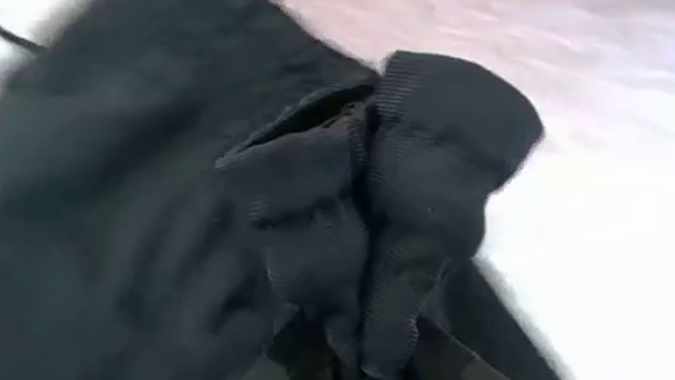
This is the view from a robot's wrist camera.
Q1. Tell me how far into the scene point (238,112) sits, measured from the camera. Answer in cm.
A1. ~17.0 cm

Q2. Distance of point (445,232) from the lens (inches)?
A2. ~3.3 in

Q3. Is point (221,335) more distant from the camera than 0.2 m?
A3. no

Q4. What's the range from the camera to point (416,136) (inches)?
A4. ~3.5 in

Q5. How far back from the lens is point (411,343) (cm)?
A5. ~7.8 cm

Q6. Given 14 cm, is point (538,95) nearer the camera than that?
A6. no

